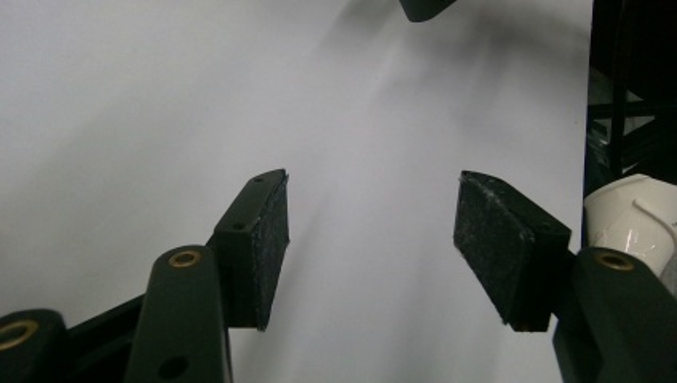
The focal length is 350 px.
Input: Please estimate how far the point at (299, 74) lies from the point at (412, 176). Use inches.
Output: 3.5 inches
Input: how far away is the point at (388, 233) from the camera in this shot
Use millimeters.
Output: 176 millimeters
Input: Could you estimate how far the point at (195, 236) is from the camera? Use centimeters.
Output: 14.9 centimeters
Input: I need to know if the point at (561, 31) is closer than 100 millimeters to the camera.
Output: no
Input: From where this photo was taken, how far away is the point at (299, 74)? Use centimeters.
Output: 20.1 centimeters
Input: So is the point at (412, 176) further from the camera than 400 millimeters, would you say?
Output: no
